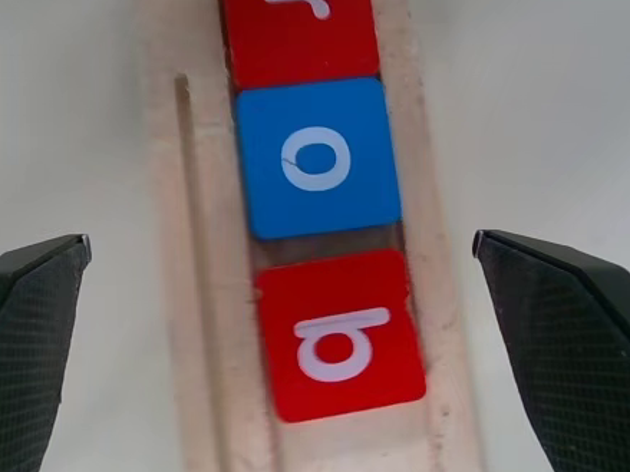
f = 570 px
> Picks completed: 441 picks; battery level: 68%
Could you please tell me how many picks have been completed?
441 picks
> Which is the far one, the point at (236, 221) or the point at (536, 383)?
point at (236, 221)
> i need the depth for the point at (461, 378)
Report lengths in cm. Roughly is fine. Just the number.
12
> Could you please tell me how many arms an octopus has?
Eight arms
> Camera-wise, the point at (274, 370) or the point at (40, 419), which is closer?
point at (40, 419)
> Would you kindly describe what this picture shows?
Red and blue tiles with white letters sit in a row in a light wooden holder on a pale surface, with dark gripper fingers on either side.
> Depth-wise, the point at (524, 274) or the wooden tray near (185, 32): which comes first?
point at (524, 274)
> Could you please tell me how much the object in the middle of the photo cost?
I can't tell from the photo.
